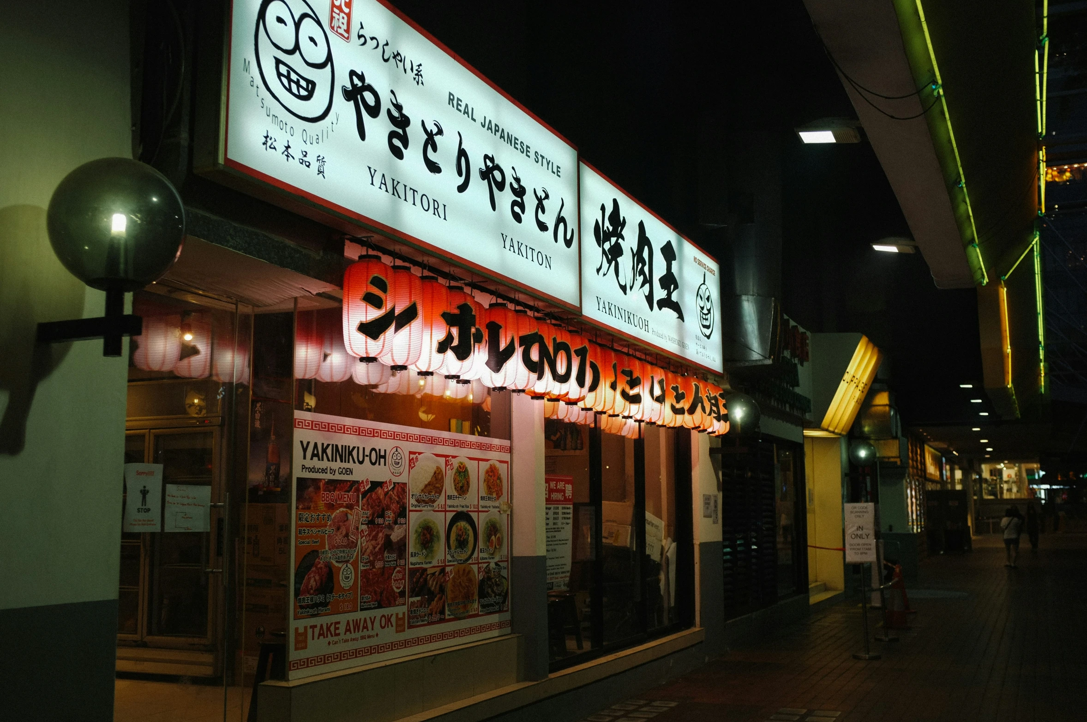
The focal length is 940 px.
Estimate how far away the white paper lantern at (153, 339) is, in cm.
534.8
